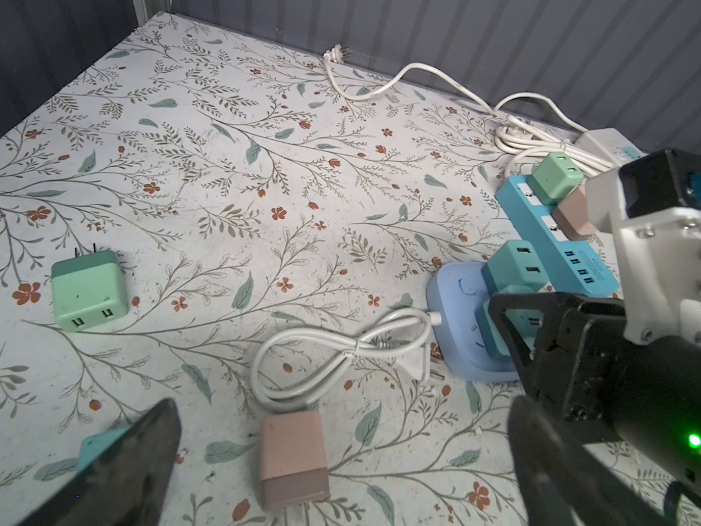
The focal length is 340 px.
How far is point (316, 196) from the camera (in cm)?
38.1
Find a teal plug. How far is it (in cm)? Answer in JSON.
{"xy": [88, 278], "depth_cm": 25.0}
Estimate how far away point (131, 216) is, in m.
0.319
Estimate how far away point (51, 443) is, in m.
0.212
